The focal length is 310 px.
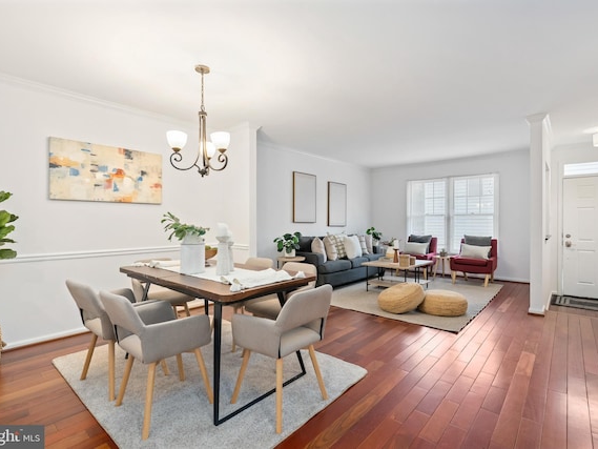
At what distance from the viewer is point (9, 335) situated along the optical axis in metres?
3.05

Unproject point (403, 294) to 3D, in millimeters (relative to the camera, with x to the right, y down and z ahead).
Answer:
(1370, 924, 4067)

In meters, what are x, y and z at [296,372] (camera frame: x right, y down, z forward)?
(-0.01, 1.20, 2.53)

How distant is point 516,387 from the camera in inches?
90.6

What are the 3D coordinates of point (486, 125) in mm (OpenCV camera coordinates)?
(2706, -1429, 4437)

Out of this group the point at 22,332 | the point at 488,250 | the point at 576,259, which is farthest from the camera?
the point at 488,250

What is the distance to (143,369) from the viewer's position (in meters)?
2.62

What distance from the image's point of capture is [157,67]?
2.77 metres

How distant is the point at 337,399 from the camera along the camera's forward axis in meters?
2.17

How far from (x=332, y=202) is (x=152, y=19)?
17.4 feet

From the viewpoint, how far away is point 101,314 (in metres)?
2.15

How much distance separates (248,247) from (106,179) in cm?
187

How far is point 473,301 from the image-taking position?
4.69 m

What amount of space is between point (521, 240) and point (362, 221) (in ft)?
11.2

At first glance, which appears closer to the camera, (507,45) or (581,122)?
(507,45)

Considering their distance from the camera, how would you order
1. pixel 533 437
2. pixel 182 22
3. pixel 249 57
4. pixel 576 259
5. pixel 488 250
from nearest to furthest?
pixel 533 437, pixel 182 22, pixel 249 57, pixel 576 259, pixel 488 250

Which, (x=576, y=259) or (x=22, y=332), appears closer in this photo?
(x=22, y=332)

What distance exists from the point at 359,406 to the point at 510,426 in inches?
35.6

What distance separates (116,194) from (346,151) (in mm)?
4154

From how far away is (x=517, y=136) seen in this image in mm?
4979

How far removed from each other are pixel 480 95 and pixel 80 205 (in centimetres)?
449

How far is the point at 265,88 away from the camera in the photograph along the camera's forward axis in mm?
3220

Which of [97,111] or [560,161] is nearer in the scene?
[97,111]
